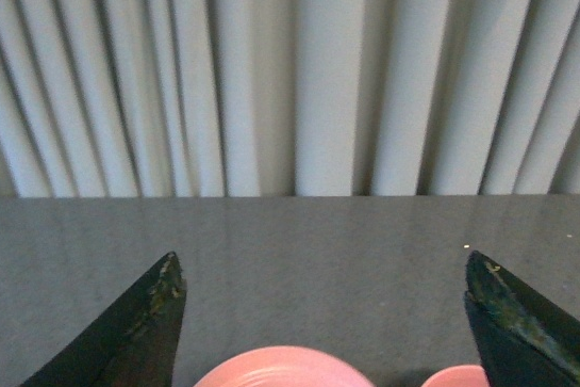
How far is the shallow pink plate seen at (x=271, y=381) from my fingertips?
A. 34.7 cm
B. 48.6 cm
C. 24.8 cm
A

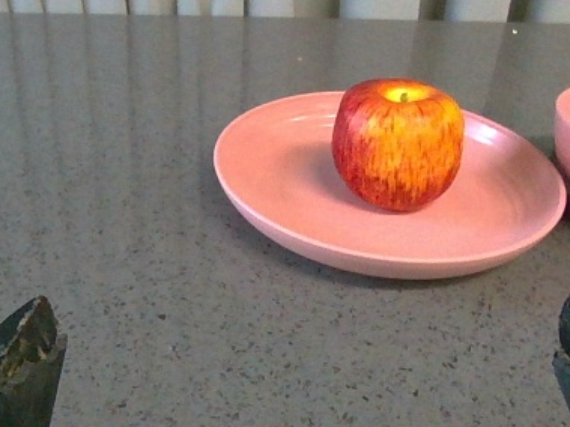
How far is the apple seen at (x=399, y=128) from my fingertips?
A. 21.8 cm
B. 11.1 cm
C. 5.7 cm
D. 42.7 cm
A

